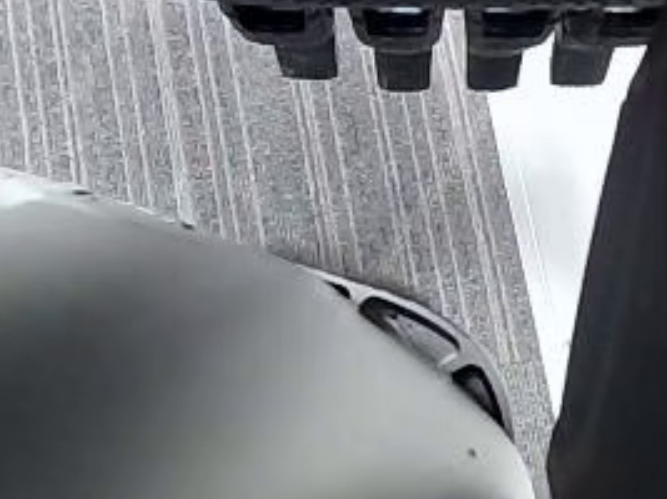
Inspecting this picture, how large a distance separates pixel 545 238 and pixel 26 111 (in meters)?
0.47

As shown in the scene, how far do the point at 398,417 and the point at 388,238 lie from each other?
0.58 meters

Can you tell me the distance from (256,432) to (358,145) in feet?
2.00

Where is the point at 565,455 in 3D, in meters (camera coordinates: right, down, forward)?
(0.022, 0.019, 0.068)

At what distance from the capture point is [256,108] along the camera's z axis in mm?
685

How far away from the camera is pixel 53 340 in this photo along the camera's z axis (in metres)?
0.07

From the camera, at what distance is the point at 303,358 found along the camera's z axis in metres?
0.08

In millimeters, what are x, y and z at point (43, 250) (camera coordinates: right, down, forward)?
(-27, 0, 77)

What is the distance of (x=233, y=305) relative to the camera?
0.275 feet

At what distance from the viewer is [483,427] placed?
0.10 metres

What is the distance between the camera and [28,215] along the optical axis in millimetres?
85

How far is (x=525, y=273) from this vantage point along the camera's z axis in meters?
0.63

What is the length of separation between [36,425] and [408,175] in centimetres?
61.0

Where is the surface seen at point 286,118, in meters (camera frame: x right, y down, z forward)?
(-0.042, -0.119, 0.681)

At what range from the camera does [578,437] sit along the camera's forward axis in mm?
65

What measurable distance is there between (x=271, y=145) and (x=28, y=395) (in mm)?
629

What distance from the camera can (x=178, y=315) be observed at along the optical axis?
76 mm
